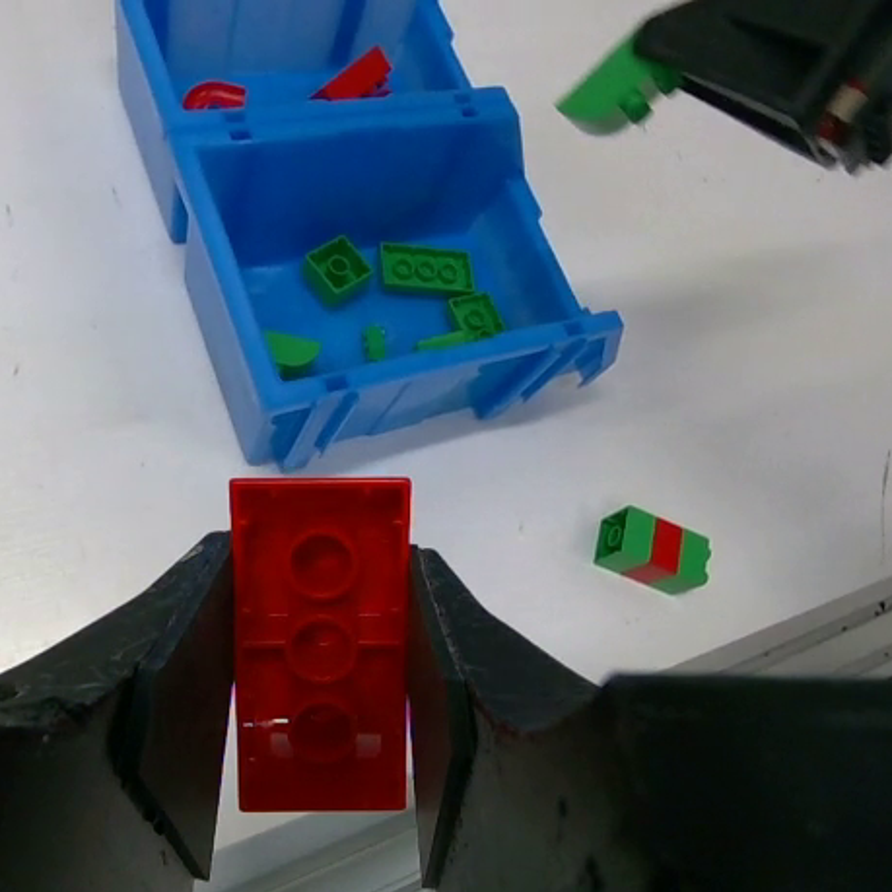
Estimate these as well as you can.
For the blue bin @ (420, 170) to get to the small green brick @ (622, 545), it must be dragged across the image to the right.
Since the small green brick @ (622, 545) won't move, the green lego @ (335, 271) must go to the right in the image to meet it.
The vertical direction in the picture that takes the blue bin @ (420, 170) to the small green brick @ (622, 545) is down.
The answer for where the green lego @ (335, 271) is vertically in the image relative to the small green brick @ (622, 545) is up.
